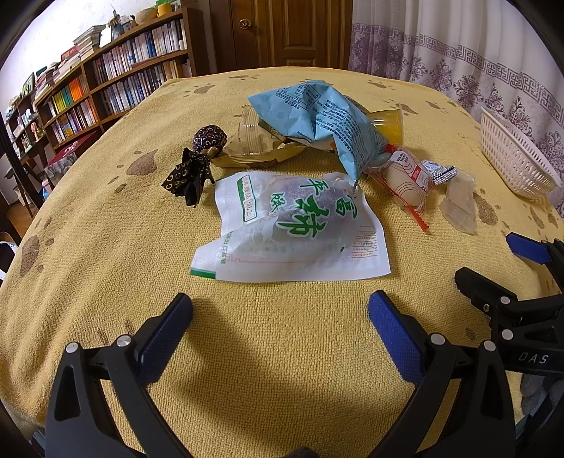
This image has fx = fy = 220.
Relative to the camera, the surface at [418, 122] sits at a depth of 25.7 cm.
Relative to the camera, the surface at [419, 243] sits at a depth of 13.0 cm.
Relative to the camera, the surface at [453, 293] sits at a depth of 10.6 cm.
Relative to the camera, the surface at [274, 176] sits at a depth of 12.8 cm.
